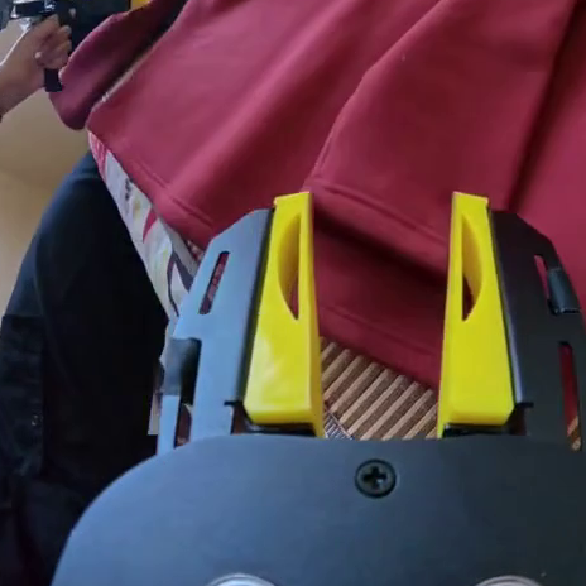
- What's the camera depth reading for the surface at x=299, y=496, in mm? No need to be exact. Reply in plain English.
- From the lens, the surface at x=299, y=496 is about 52 mm away.
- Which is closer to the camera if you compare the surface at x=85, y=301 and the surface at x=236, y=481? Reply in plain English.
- For the surface at x=85, y=301 versus the surface at x=236, y=481, closer to the camera is the surface at x=236, y=481.
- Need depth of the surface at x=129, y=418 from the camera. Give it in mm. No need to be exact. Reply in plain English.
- In camera coordinates, the surface at x=129, y=418 has a depth of 471 mm.
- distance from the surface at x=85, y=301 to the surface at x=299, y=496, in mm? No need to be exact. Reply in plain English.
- Measured in 3D, the distance from the surface at x=85, y=301 to the surface at x=299, y=496 is 459 mm.
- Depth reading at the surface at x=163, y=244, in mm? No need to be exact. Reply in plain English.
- Measured from the camera, the surface at x=163, y=244 is 296 mm away.
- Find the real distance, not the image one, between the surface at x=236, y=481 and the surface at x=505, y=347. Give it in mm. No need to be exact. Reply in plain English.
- Between the surface at x=236, y=481 and the surface at x=505, y=347, the distance is 59 mm.
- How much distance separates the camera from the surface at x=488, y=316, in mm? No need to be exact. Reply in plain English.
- From where the picture was taken, the surface at x=488, y=316 is about 73 mm away.
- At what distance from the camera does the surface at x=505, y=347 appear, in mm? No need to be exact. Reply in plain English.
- The camera is separated from the surface at x=505, y=347 by 68 mm.
